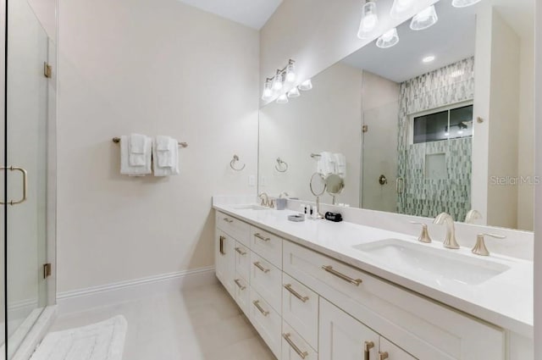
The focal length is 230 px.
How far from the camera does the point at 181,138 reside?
7.57ft

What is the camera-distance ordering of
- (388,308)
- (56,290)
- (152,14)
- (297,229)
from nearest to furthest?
1. (388,308)
2. (297,229)
3. (56,290)
4. (152,14)

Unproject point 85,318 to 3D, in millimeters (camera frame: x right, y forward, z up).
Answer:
(-1442, 1816, -1078)

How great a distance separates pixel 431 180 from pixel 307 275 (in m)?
0.76

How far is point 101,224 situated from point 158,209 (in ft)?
1.51

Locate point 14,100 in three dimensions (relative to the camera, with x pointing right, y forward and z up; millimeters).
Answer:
(-1672, 1527, 519)

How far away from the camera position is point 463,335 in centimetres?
54

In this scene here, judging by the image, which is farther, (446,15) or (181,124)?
(181,124)

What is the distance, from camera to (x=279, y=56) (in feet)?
7.85

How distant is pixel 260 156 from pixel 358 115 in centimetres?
135

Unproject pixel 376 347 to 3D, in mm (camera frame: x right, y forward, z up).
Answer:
(332, 737, -528)

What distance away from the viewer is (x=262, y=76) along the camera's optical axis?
2.71m

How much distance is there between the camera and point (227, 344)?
1544mm

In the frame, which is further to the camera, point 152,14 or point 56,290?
point 152,14

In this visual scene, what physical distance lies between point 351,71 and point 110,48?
2.05 meters

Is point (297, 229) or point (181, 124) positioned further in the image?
point (181, 124)

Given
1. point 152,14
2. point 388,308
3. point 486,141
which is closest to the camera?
point 388,308

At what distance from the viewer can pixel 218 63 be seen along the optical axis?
98.7 inches

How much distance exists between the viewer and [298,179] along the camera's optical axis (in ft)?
7.13

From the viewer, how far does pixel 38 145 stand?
1738mm

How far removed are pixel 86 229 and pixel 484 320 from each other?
2.48 metres

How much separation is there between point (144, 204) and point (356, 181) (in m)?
1.85

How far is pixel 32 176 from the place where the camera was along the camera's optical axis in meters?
1.67
